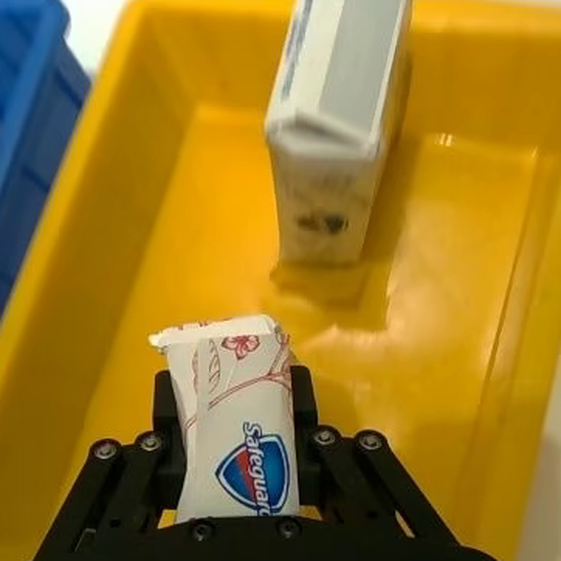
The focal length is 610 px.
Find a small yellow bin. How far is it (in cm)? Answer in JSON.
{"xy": [30, 406], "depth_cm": 23.6}
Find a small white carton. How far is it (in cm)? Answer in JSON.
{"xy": [320, 152], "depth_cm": 16.6}
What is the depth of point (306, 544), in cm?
11.9
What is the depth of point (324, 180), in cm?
18.1
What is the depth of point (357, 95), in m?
0.161
